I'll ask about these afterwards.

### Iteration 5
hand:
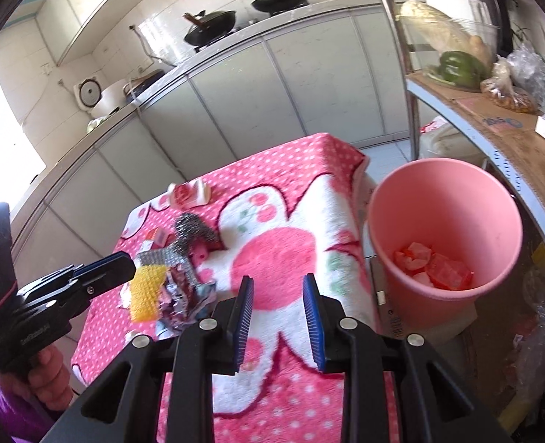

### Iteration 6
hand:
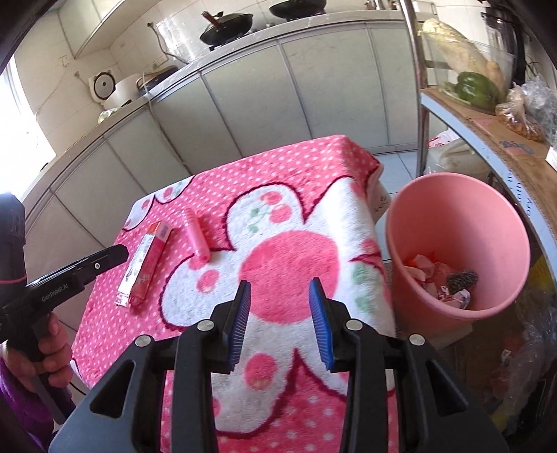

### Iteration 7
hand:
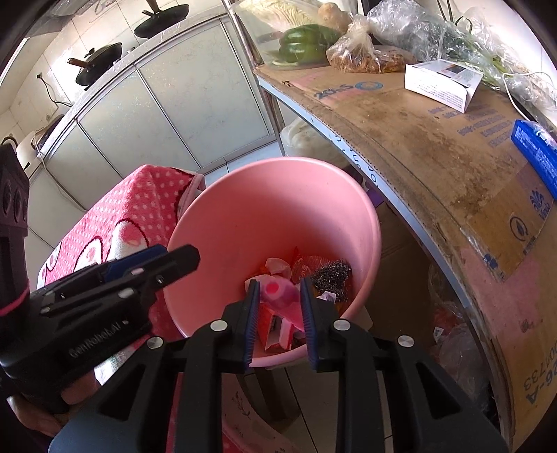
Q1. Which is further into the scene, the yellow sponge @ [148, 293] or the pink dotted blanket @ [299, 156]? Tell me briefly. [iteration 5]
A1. The pink dotted blanket, I'd say.

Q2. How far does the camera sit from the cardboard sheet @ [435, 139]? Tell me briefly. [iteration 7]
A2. Approximately 112 millimeters.

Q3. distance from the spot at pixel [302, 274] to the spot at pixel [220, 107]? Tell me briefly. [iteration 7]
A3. 852 millimeters or so.

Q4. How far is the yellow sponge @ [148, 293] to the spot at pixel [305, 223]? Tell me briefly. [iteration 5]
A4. roughly 219 millimeters

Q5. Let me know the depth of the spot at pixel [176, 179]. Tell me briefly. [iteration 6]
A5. Depth: 1121 millimeters.

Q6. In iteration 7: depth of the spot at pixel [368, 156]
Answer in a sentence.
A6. That's 137 millimeters.

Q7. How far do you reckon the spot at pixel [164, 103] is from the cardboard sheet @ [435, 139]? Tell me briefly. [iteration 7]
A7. ~997 millimeters

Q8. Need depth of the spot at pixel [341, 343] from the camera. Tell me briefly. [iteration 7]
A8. 70 millimeters or so.

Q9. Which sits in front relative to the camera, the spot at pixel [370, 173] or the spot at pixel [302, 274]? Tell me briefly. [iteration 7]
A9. The spot at pixel [370, 173], it seems.

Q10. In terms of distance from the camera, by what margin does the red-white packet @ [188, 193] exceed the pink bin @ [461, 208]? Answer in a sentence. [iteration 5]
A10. Depth difference is 118 millimeters.

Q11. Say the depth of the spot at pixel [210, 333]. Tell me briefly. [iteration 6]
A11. 73 millimeters, roughly.

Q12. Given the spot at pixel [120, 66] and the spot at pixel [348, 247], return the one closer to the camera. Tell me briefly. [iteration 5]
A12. The spot at pixel [348, 247], by the look of it.

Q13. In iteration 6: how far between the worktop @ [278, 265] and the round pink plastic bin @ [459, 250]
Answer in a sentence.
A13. My estimate is 362 millimeters.

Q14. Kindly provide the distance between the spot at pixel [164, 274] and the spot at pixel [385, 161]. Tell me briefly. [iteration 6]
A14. Best guess: 1113 millimeters.

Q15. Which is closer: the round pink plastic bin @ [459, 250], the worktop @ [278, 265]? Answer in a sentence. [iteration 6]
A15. The worktop sits closer.

